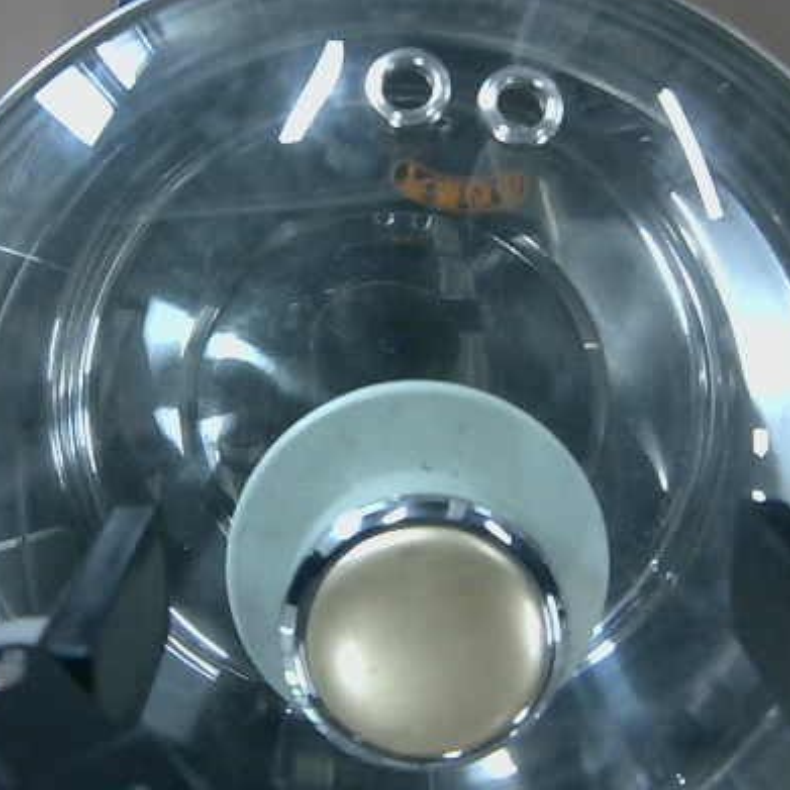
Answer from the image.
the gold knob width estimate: 4 cm
